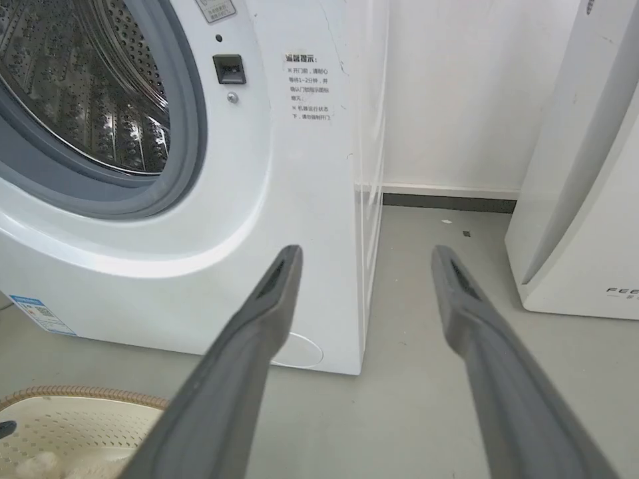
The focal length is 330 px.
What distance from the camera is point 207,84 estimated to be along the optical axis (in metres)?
0.284

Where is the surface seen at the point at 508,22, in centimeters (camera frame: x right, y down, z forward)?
(36.6, -42.4, 58.2)

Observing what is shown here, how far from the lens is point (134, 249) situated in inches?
18.09

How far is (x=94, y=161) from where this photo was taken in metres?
0.500

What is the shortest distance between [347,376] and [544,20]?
75.8 centimetres

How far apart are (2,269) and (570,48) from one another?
926 millimetres

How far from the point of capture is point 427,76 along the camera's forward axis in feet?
2.265

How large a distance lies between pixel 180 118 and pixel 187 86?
0.031 m

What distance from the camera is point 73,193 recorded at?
0.427 m

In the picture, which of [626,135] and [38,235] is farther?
[38,235]

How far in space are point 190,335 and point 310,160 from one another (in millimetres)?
406

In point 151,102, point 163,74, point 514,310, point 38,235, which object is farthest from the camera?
point 151,102

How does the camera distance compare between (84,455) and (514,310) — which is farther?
(514,310)

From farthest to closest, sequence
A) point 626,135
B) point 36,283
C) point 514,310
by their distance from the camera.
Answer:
1. point 514,310
2. point 36,283
3. point 626,135

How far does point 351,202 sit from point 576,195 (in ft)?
1.255

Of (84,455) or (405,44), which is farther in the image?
(405,44)

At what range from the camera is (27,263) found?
20.00 inches

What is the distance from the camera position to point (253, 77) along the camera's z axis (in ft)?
0.879

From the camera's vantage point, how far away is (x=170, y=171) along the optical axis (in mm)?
351

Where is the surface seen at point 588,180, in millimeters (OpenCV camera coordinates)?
(387, -85, 423)

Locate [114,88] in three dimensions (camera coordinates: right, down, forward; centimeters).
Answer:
(-40.7, -30.1, 69.3)

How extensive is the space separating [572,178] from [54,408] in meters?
0.780

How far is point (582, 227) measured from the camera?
17.01 inches
